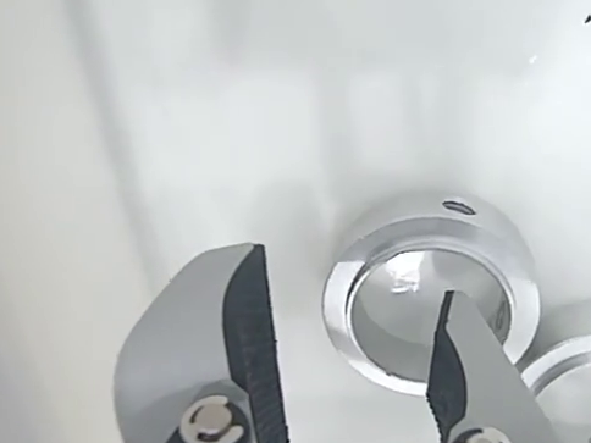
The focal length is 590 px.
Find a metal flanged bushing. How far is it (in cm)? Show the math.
Pixel: (418, 249)
Opposite edges: (326, 323), (530, 254)
Apparent span = √((530 - 326)² + (323 - 254)²) = 215 px
Actual span ≈ 4.7 cm
Depth = focal length × actual span / apparent span = 590 × 4.7 / 215 = 12.9 cm
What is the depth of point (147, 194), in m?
0.140
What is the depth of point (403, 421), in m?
0.169
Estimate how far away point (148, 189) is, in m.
0.139
